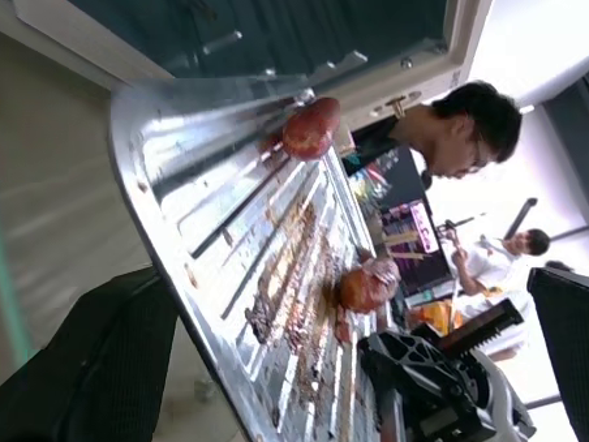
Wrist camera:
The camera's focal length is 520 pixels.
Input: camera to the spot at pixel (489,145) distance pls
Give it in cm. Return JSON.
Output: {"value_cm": 95.7}
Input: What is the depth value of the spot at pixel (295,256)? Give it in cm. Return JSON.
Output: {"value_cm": 17.3}
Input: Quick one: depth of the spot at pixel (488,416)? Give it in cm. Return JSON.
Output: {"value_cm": 24.3}
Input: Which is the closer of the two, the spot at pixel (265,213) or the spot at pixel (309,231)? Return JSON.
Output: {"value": "spot at pixel (265,213)"}
